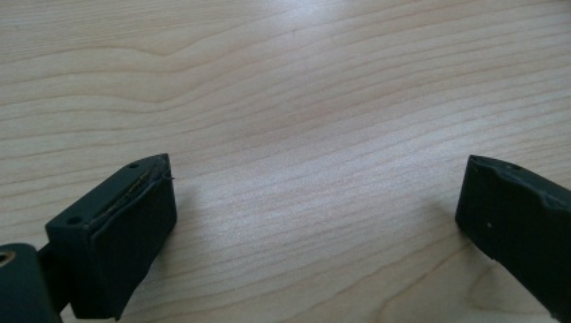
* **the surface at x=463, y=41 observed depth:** 5.0in
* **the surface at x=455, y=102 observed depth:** 4.4in
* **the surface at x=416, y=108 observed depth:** 4.4in
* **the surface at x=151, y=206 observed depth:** 2.9in
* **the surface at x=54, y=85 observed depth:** 4.6in
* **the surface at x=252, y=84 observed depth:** 4.6in
